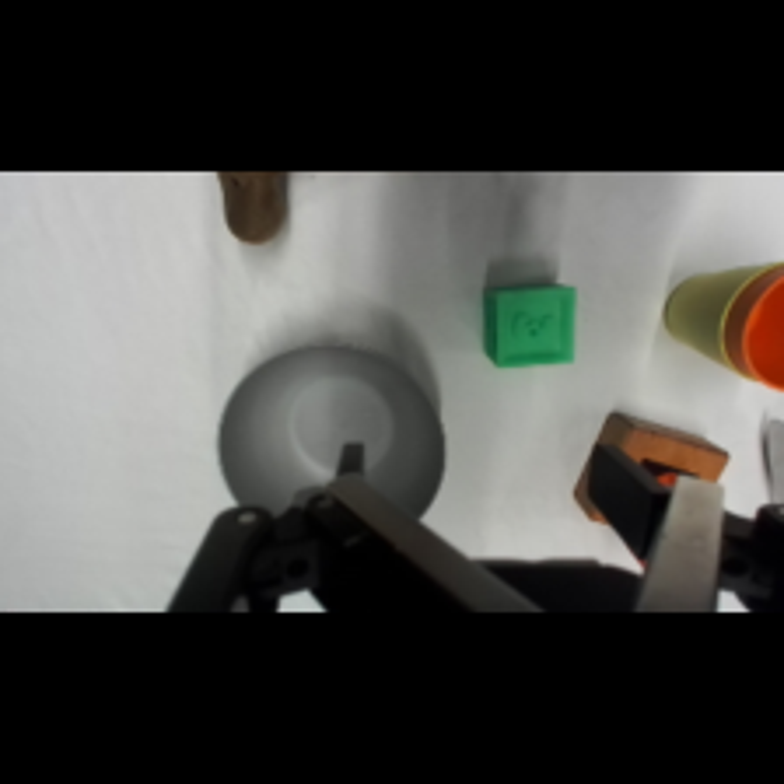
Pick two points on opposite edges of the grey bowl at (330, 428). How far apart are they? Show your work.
Physical size ≈ 17.0 cm
Opposite edges: (222, 426), (442, 432)
Apparent size = √((442 - 222)² + (432 - 426)²) = 220 px
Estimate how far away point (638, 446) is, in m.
0.341
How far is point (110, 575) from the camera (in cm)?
42.5
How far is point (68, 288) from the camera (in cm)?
34.8
